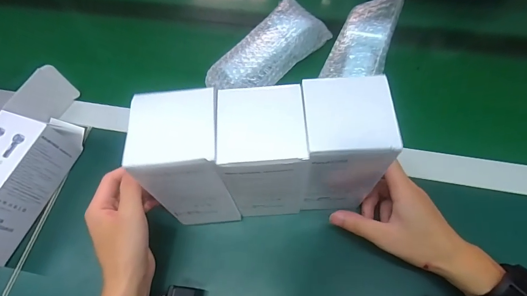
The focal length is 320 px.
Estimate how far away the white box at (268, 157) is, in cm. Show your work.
Edge pixels: (264, 86), (263, 215)
Actual size ≈ 12.8 cm
Size in pixels = sqrt((264 - 263)^2 + (215 - 86)^2) = 129 px
Distance from the camera = focal length * actual size / size in pixels = 320 * 12.8 / 129 = 31.8 cm
